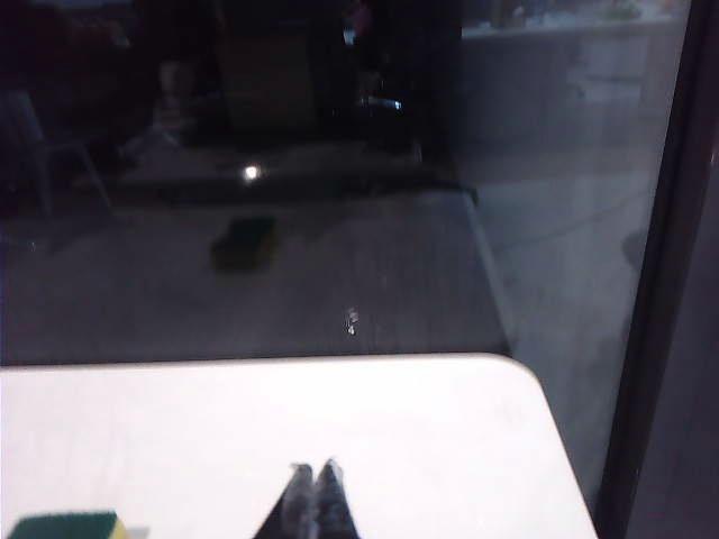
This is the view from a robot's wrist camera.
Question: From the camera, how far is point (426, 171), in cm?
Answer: It's about 43.4 centimeters away.

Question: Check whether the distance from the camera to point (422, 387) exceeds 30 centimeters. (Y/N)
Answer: Y

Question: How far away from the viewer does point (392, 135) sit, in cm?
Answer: Estimated at 41.9 centimeters.

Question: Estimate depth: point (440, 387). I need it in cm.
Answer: That's 46.9 centimeters.

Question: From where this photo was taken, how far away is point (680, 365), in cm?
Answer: Somewhere near 46.8 centimeters.

